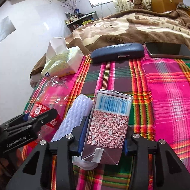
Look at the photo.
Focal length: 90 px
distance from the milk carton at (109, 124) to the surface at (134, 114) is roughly 0.065 m
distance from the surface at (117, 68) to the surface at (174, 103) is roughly 0.146 m
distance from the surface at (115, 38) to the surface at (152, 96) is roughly 0.332 m
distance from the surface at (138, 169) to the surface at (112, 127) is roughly 0.047 m
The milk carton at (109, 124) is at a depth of 0.082 m.
